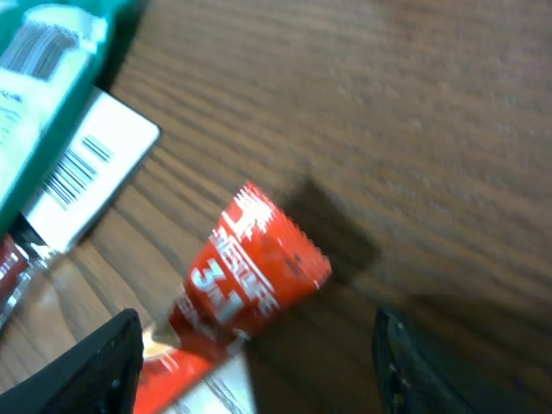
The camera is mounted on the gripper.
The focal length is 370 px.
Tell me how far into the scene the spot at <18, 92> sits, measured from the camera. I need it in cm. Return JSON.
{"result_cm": 15.9}

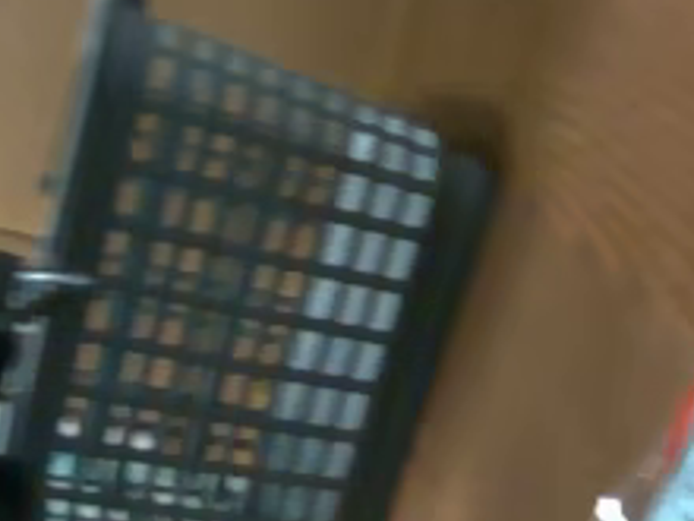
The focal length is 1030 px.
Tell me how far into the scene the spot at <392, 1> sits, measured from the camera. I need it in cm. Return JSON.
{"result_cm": 97.9}

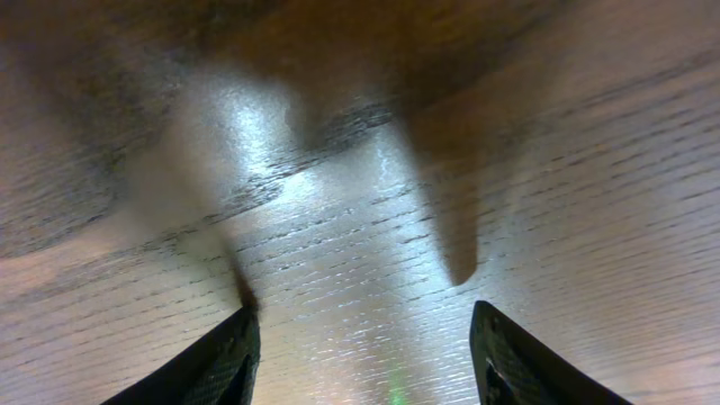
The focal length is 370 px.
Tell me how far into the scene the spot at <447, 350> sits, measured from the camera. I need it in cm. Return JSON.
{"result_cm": 11.8}

